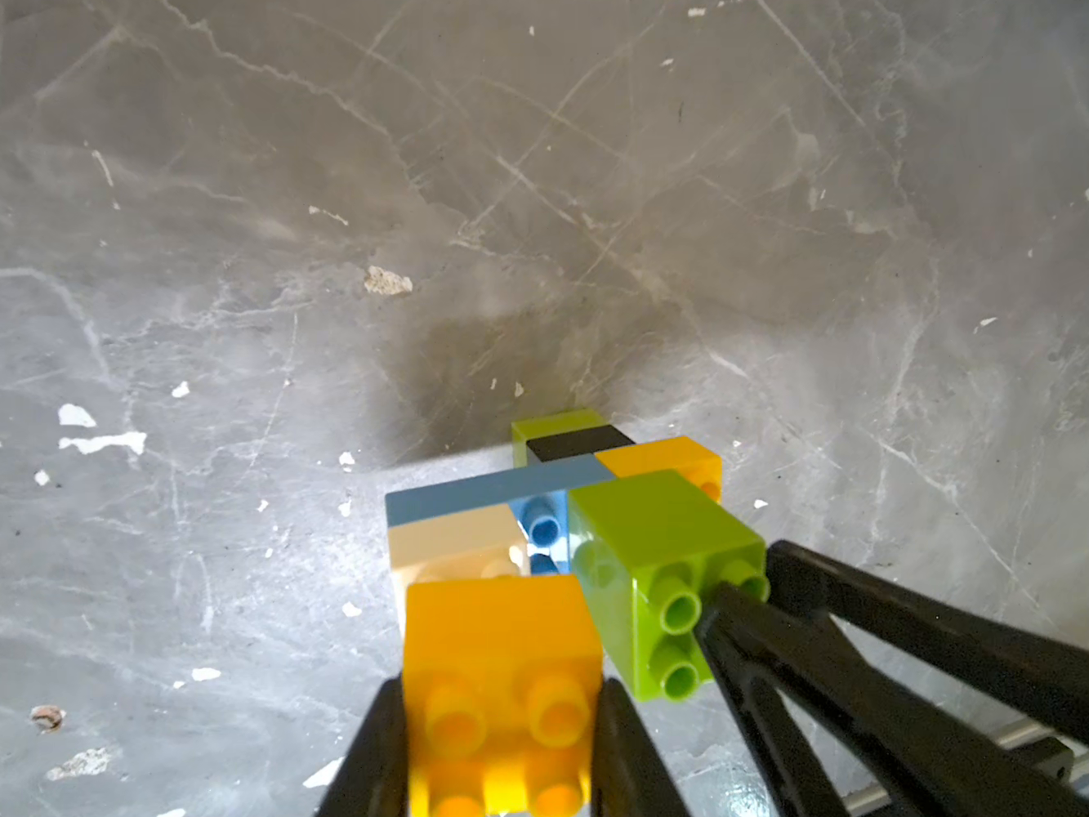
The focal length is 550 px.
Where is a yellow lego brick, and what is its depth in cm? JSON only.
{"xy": [504, 655], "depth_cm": 8.7}
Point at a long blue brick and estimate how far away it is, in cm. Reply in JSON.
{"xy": [531, 488], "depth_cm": 14.8}
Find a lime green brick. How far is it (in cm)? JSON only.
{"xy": [657, 543], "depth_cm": 11.9}
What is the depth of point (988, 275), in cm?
23.7
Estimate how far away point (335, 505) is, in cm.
19.3
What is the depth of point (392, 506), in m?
0.149
